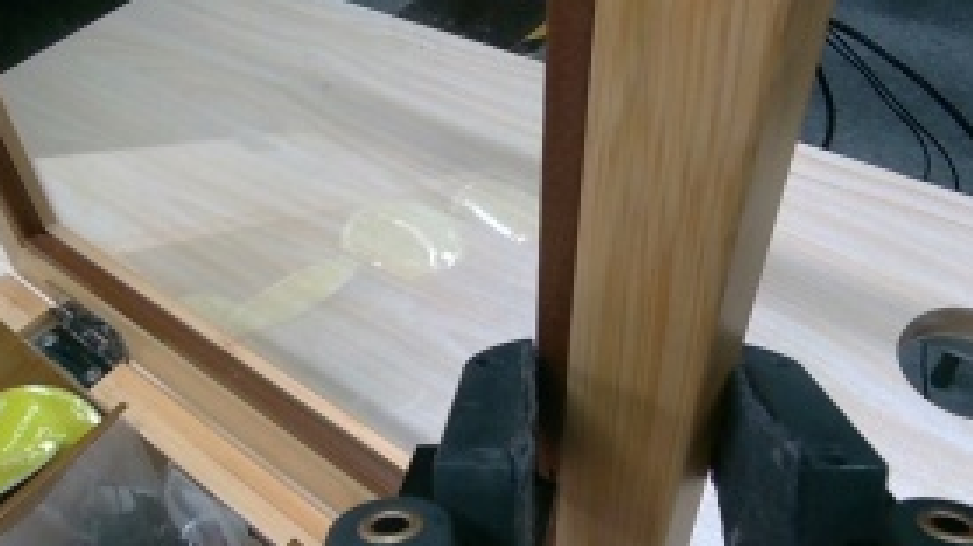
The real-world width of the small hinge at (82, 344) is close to 0.017 meters.
